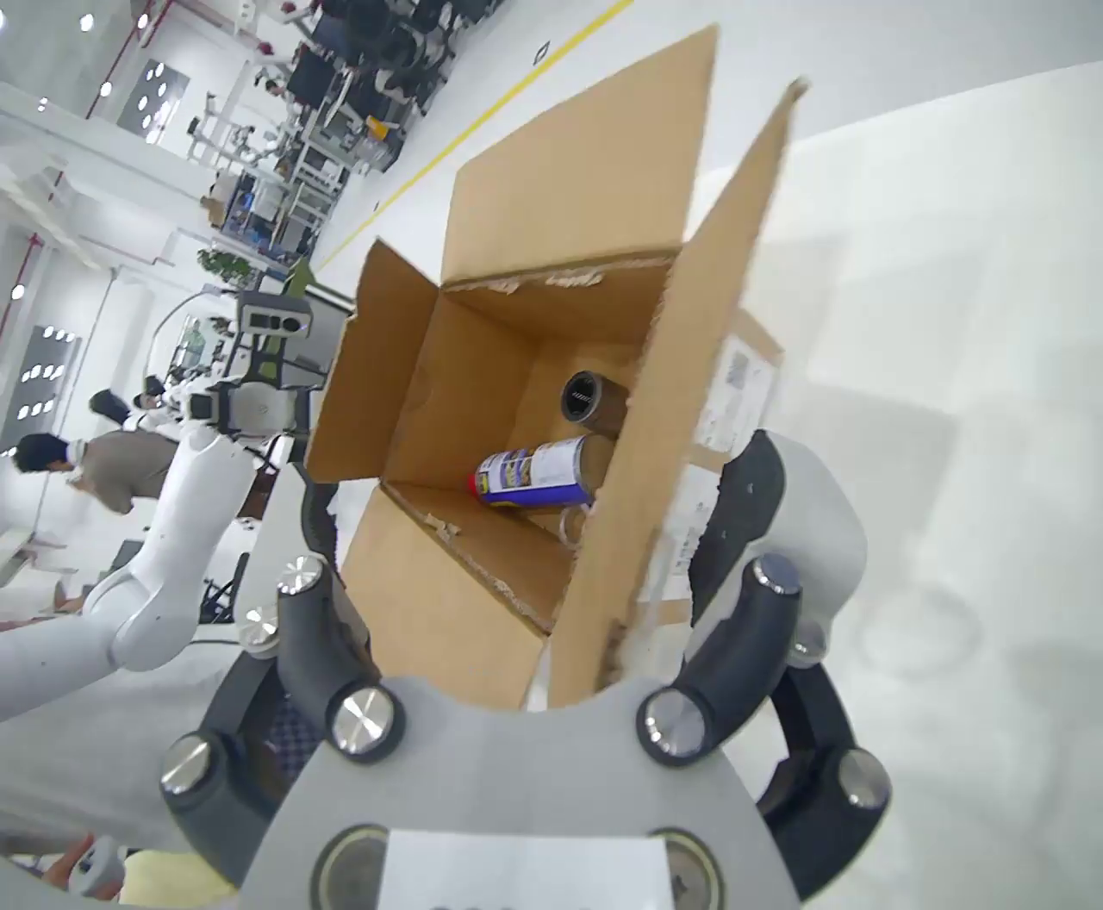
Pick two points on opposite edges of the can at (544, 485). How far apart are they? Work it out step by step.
True size: about 6.1 cm
Edge pixels: (537, 447), (549, 507)
Size in pixels = sqrt((549 - 537)^2 + (507 - 447)^2) = 61 px
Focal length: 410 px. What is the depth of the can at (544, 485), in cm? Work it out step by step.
Distance from the camera = focal length * true size / size in pixels = 410 * 6.1 / 61 = 41.0 cm
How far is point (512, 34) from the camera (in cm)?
273.4
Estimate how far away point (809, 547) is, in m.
0.075
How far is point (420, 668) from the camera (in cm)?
31.3
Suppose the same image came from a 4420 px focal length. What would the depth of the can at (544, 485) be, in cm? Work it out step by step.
Distance from the camera = focal length * true size / size in pixels = 4420 * 6.1 / 61 = 442.0 cm
